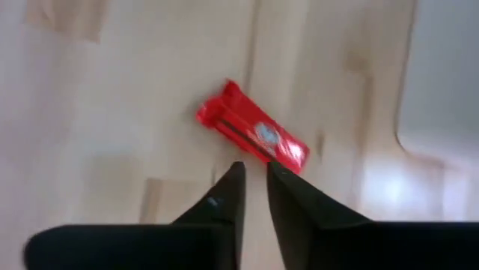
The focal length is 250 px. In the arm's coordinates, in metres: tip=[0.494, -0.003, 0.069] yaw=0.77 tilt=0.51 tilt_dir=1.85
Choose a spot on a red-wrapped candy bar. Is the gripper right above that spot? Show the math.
Red-wrapped candy bar: at (228, 113)
Spot straight below the gripper: (227, 166)
Offset right in the image ≈ -0.003 m
Offset up in the image ≈ 0.036 m
Image right, in the arm's axes = (cos(yaw), sin(yaw)) = (cos(0.77), sin(0.77)) = (0.718, 0.696)
Image up, in the arm's axes = (-sin(yaw), cos(yaw)) = (-0.696, 0.718)
Move = offset right × image right + offset up × image up = -0.003 × (0.718, 0.696) + 0.036 × (-0.696, 0.718) = (-0.027, 0.024) m
Target = tip + move = (0.494, -0.003) + (-0.027, 0.024) = (0.467, 0.021) m
Length of the move = √((-0.027)² + 0.024²) = 0.036 m
Lined up (within 0.02 m)? 0.036 ≥ 0.02, so no
